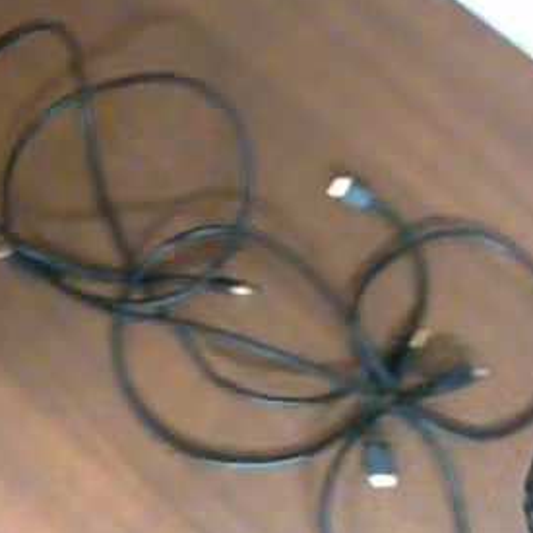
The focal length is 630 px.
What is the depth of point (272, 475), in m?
0.401
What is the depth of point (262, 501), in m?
0.397
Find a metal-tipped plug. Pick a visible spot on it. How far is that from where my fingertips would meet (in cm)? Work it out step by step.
Where the fingertips would meet: at (231, 464), depth ≈ 9.5 cm
Metal-tipped plug: at (345, 188), depth ≈ 44.6 cm
Ahead = object depth - fingertip depth = 44.6 - 9.5 = 35.1 cm
Right of the fingertips ≈ 7.7 cm
Down from the fingertips ≈ -7.1 cm
Straight-line distance = sqrt(ahead^2 + right^2 + down^2) = sqrt(35.1^2 + 7.7^2 + (-7.1)^2) = 36.6 cm
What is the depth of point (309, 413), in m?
0.411
